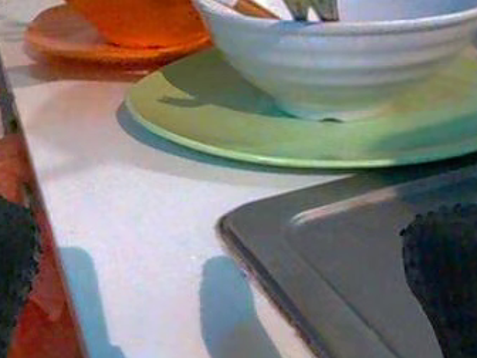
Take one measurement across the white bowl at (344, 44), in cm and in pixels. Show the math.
Real span ≈ 12.2 cm
Edge pixels: (222, 52), (473, 36)
Span in the image = √((473 - 222)² + (52 - 36)²) = 252 px
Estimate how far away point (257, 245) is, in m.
0.22
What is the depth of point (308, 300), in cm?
19.3
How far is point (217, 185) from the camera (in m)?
0.27
